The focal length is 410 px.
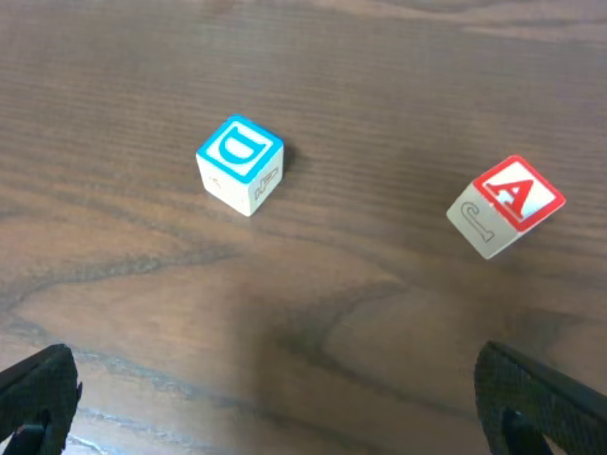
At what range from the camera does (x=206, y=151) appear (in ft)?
0.581

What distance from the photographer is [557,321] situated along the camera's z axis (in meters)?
0.187

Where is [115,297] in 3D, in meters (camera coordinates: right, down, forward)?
(-0.084, 0.031, 0.177)

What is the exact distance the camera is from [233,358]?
17.0cm

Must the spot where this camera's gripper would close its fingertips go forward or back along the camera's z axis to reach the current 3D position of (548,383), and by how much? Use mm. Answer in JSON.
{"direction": "back", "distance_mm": 18}

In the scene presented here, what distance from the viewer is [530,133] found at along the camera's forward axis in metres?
0.231

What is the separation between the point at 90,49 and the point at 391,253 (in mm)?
215

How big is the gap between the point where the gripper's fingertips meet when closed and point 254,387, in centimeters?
7.8

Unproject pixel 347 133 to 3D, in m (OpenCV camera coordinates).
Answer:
(0.023, -0.051, 0.225)

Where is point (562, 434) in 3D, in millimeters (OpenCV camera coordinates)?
(42, 33, 70)

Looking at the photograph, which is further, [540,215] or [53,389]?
[540,215]

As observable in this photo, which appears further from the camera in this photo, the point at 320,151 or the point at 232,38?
the point at 232,38

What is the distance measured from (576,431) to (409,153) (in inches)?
6.68

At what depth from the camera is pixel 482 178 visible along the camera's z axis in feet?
0.602

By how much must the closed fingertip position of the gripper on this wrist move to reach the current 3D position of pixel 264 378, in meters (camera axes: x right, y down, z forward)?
(-0.008, 0.027, 0.073)

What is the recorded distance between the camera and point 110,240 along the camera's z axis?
7.40 inches

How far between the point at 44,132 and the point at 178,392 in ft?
0.520

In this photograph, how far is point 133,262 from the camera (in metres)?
0.184

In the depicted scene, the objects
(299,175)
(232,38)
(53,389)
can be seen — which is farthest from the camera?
(232,38)

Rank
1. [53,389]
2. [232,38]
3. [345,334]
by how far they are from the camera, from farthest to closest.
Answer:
[232,38] > [345,334] > [53,389]

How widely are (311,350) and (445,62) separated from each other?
0.618ft

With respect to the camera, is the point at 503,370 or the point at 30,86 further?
the point at 30,86

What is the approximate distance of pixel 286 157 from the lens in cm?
21.5

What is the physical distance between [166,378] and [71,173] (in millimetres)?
117

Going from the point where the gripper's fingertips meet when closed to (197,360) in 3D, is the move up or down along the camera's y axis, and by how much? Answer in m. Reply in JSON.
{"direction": "down", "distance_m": 0.021}

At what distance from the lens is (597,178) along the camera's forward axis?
0.221 meters
